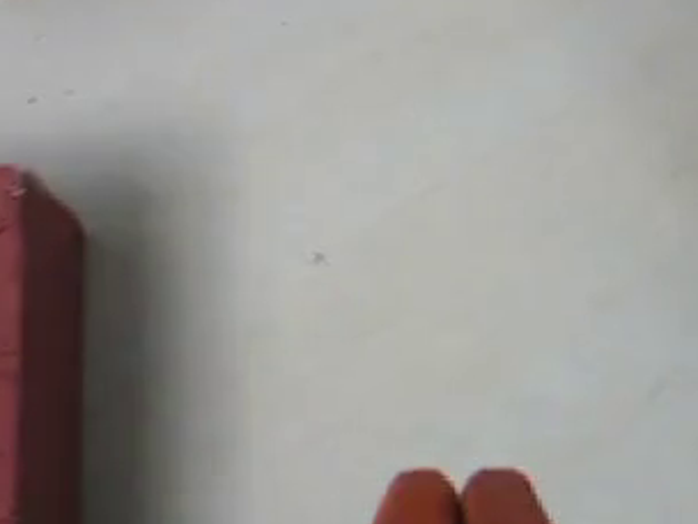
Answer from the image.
I want to know how far the point at (460, 86) is from the camera.
=> 32.8 cm
I want to know how far the point at (51, 311) is from the camera.
=> 28.6 cm
I want to know how far the point at (251, 378) is from the camera.
=> 30.6 cm
I want to know how far the point at (618, 479) is from the camera.
=> 29.6 cm
I want to know how far the point at (164, 327) is from the camera.
=> 31.1 cm
I want to know how far the point at (497, 263) is from the camera.
=> 31.3 cm
